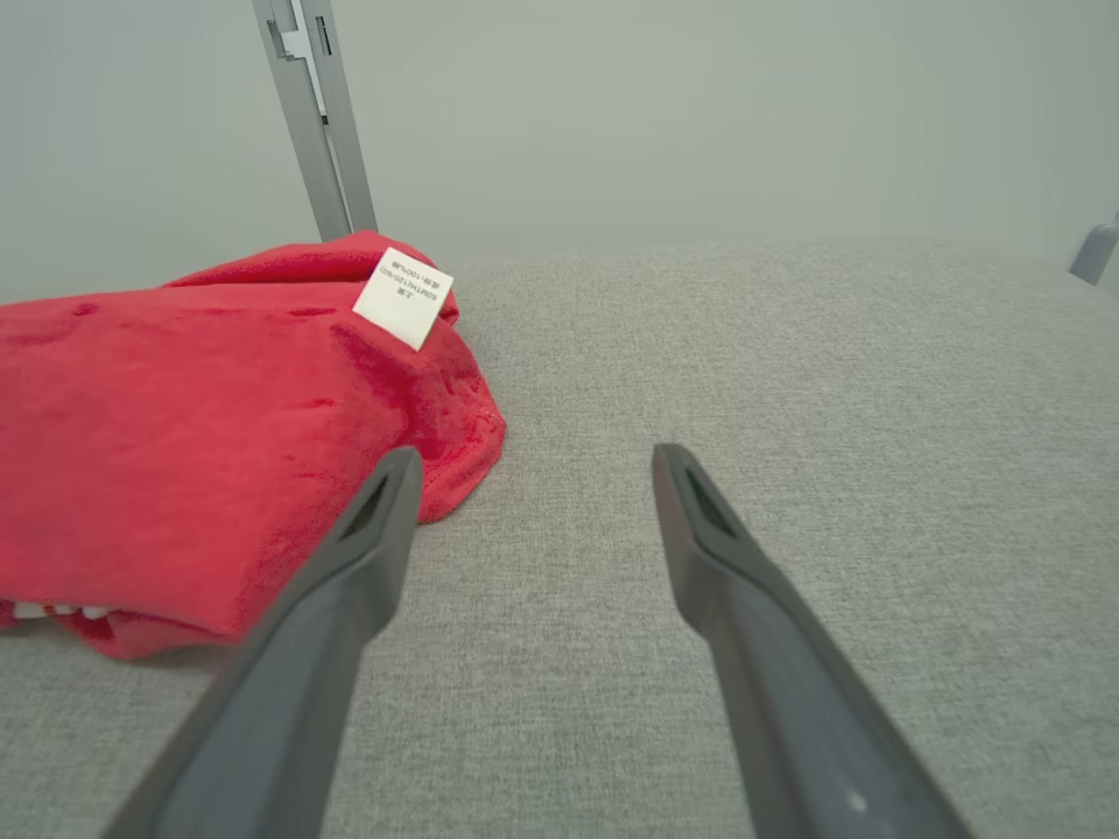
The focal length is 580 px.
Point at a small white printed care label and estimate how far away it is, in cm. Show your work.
Location: (399, 304)
Opposite edges: (369, 277), (436, 315)
Apparent span = √((436 - 369)² + (315 - 277)²) = 77 px
Actual span ≈ 2.7 cm
Depth = focal length · actual span / apparent span = 580 · 2.7 / 77 = 20.3 cm
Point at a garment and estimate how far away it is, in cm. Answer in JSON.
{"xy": [103, 452], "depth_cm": 16.4}
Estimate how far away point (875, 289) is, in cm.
32.9
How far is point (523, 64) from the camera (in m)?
0.606
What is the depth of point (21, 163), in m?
0.666
